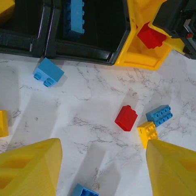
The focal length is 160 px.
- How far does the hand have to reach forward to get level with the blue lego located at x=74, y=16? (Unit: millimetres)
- The blue lego located at x=74, y=16 is 201 millimetres ahead.
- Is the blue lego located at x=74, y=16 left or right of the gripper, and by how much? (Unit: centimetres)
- Probably 4.8 centimetres to the left.
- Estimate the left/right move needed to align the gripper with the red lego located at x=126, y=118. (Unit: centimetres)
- Roughly 4.0 centimetres to the right.
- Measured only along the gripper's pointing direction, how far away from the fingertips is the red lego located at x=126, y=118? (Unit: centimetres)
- Around 17.2 centimetres forward.
